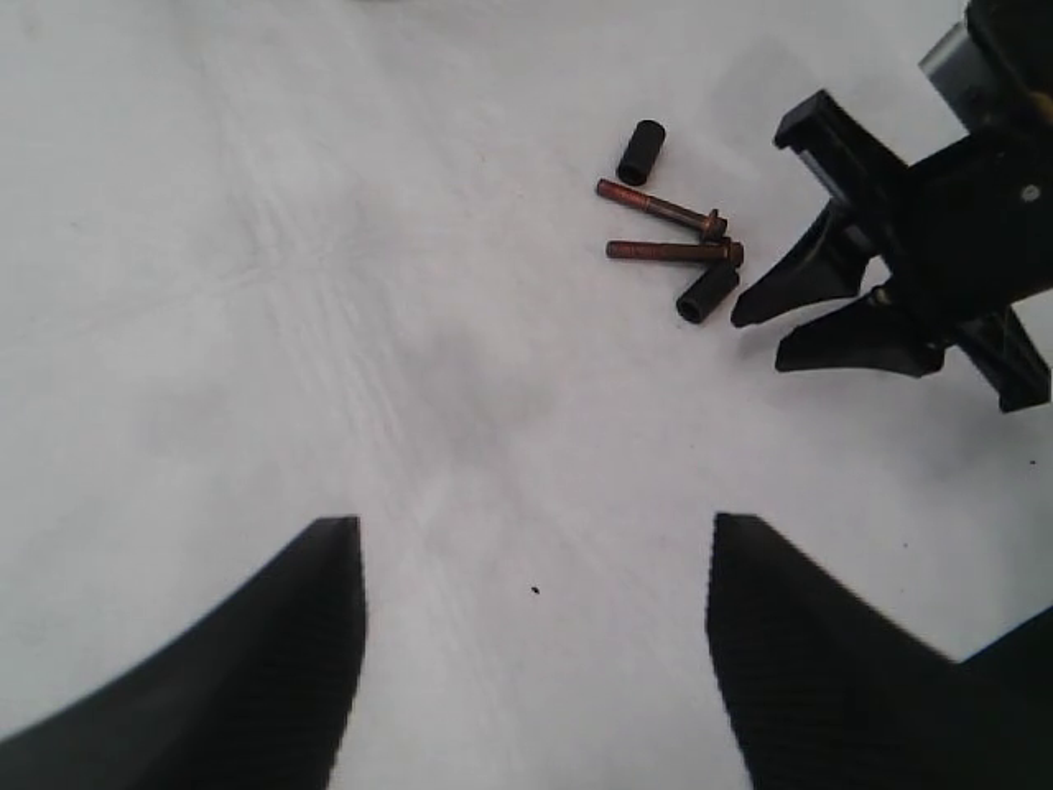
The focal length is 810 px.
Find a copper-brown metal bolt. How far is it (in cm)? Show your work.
Position in the image: (711, 226)
Edge pixels: (598, 194), (726, 229)
Size in pixels = sqrt((726 - 598)**2 + (229 - 194)**2) = 133 px
Physical size ~ 7.1 cm
Depth = focal length * physical size / size in pixels = 810 * 7.1 / 133 = 43.2 cm
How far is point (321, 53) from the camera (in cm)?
42.8
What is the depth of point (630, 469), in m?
0.392
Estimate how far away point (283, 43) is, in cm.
42.5
